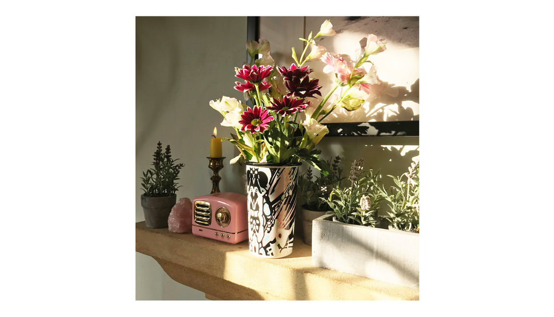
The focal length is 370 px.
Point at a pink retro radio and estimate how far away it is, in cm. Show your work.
Location: (221, 217)
Opposite edges: (193, 211), (247, 222)
Size in the image = sqrt((247 - 193)**2 + (222 - 211)**2) = 55 px
Physical size ~ 9.3 cm
Depth = focal length * physical size / size in the image = 370 * 9.3 / 55 = 62.6 cm
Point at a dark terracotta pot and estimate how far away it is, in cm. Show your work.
Location: (157, 210)
Opposite edges: (146, 226), (173, 194)
Size in the image = sqrt((173 - 146)**2 + (226 - 194)**2) = 42 px
Physical size ~ 7.9 cm
Depth = focal length * physical size / size in the image = 370 * 7.9 / 42 = 69.6 cm
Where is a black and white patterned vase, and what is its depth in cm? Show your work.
Location: (271, 208)
Opposite edges: (269, 257), (272, 165)
Size in the image = sqrt((272 - 269)**2 + (257 - 165)**2) = 92 px
Physical size ~ 13.6 cm
Depth = focal length * physical size / size in the image = 370 * 13.6 / 92 = 54.7 cm
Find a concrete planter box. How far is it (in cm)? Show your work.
Location: (367, 252)
Opposite edges: (312, 237), (419, 264)
Size in the image = sqrt((419 - 312)**2 + (264 - 237)**2) = 110 px
Physical size ~ 14.2 cm
Depth = focal length * physical size / size in the image = 370 * 14.2 / 110 = 47.8 cm
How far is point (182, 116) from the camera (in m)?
0.837
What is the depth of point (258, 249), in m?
0.547
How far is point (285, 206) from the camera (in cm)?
53.7
